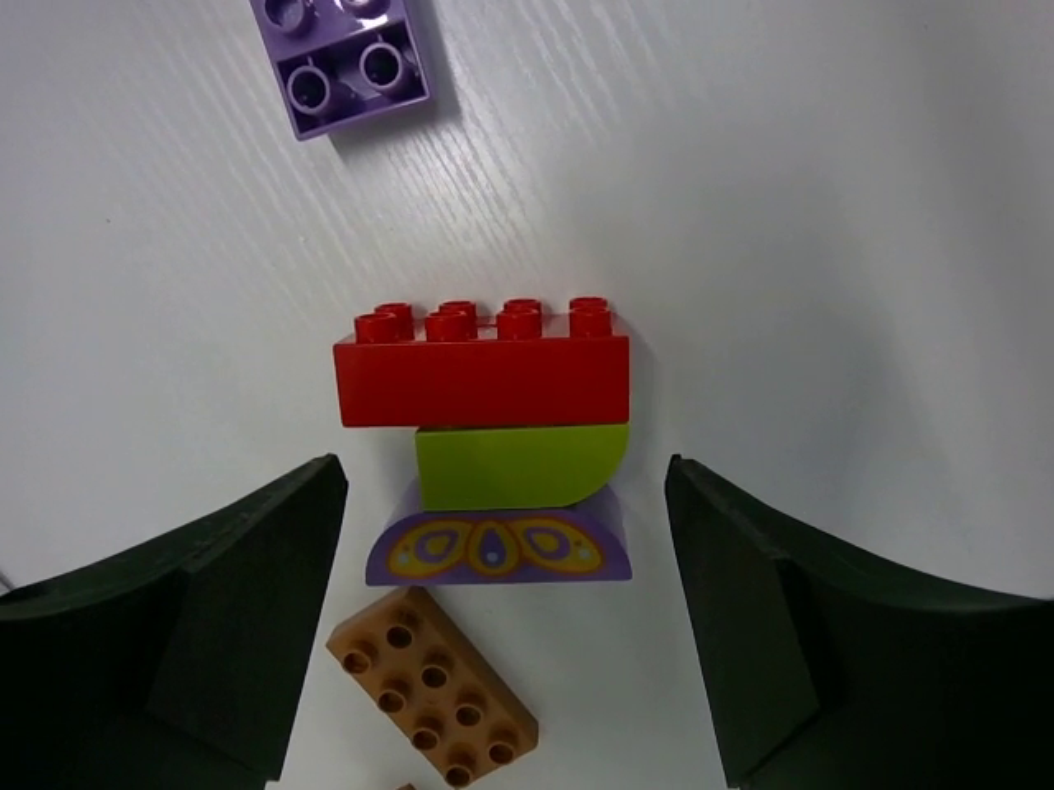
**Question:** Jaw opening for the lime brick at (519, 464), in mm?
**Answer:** 19 millimetres

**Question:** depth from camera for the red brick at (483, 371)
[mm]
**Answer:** 139 millimetres

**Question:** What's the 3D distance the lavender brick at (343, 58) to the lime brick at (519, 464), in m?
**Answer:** 0.095 metres

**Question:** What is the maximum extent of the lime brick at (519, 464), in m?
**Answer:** 0.045 metres

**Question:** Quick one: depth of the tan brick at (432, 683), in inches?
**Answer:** 7.3 inches

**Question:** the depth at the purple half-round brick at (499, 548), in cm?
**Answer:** 14.9 centimetres

